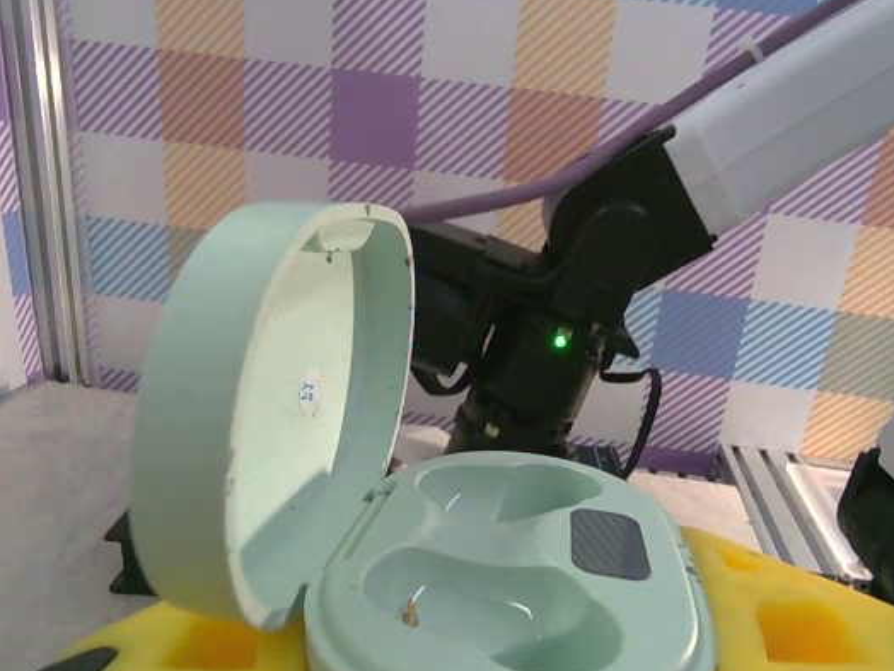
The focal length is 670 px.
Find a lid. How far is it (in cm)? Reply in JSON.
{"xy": [275, 373], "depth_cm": 8.0}
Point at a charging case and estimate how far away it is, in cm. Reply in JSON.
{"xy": [476, 589], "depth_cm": 6.9}
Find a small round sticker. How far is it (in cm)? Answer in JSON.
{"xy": [309, 388], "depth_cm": 8.9}
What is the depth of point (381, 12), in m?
0.627
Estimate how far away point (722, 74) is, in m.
0.306
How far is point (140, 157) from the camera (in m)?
0.690
